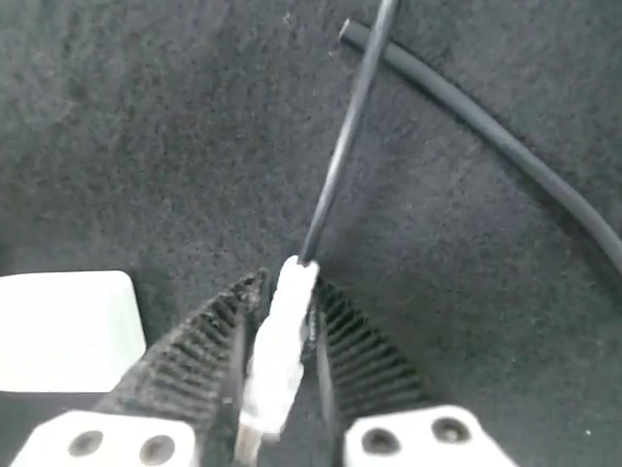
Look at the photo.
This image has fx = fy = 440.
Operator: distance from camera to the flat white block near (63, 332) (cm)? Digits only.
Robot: 13.0
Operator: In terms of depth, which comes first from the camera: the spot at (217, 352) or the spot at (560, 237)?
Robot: spot at (217, 352)
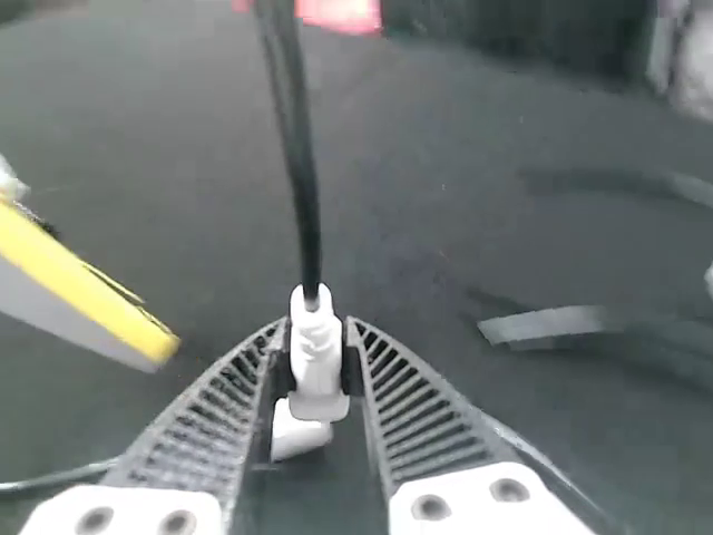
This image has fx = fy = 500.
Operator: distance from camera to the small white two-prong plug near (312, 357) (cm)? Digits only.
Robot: 12.0
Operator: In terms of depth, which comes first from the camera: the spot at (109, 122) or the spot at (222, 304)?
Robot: spot at (222, 304)
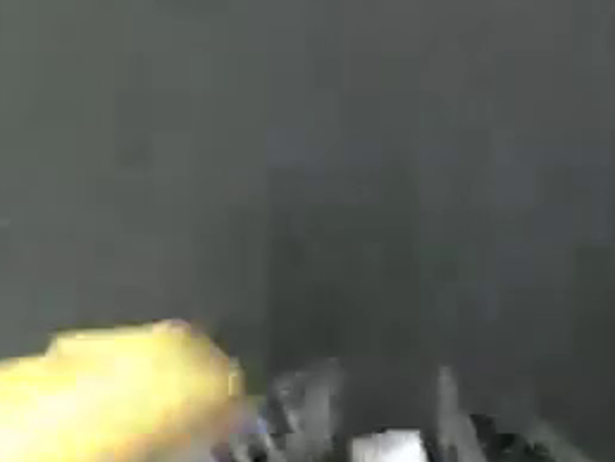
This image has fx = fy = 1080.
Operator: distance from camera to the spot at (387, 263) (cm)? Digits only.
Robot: 21.4
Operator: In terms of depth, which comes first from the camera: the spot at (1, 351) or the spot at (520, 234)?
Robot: spot at (520, 234)
